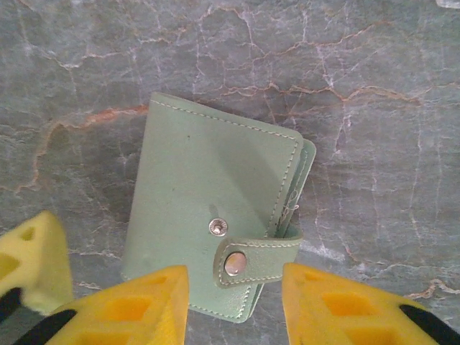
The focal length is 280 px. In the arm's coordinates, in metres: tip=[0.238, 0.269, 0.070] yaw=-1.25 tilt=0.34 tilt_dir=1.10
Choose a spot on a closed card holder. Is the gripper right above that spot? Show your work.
Closed card holder: pixel (208, 194)
Going straight down, the gripper lands at: (245, 248)
Gap right in the picture ~ -0.021 m
Gap up in the picture ~ 0.015 m
Picture right, in the arm's axes = (cos(yaw), sin(yaw)) = (cos(-1.25), sin(-1.25)) = (0.315, -0.949)
Picture up, in the arm's axes = (-sin(yaw), cos(yaw)) = (0.949, 0.315)
Move = gap right * picture right + gap up * picture up = -0.021 * (0.315, -0.949) + 0.015 * (0.949, 0.315) = (0.008, 0.025) m
New position = tip + move = (0.238, 0.269) + (0.008, 0.025) = (0.246, 0.294) m
Length of the move = sqrt(0.008**2 + 0.025**2) = 0.026 m
Lined up (within 0.02 m)? 0.026 >= 0.02, so no
